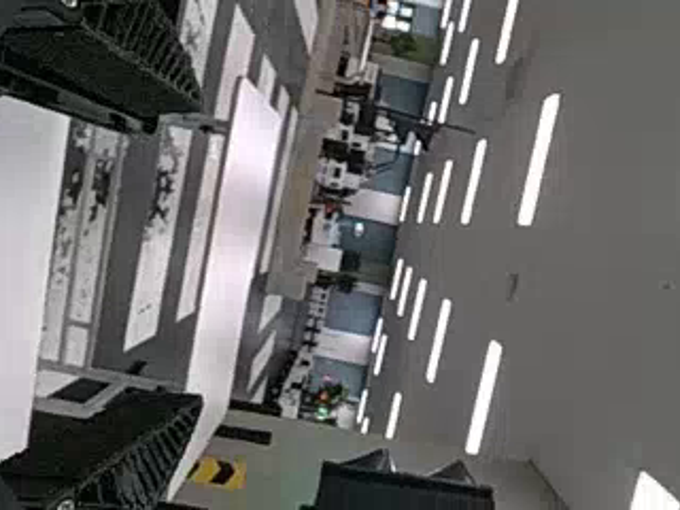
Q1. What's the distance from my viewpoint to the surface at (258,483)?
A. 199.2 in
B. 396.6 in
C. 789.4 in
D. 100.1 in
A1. D. 100.1 in

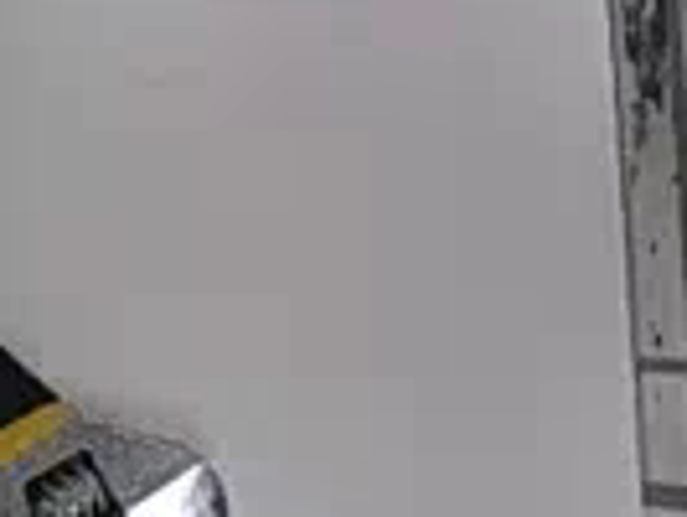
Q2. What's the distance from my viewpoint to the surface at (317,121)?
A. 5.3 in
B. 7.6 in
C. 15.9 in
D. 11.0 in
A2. D. 11.0 in

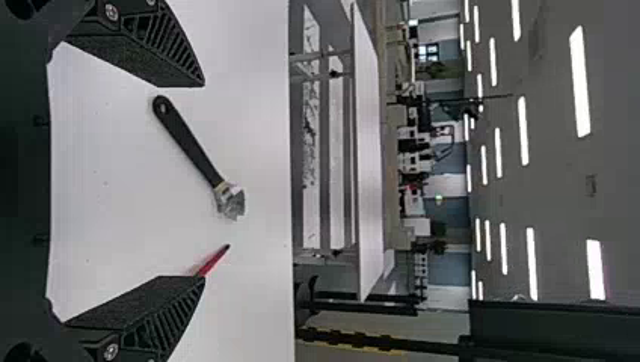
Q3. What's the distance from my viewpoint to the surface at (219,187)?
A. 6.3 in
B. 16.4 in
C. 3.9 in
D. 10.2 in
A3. B. 16.4 in

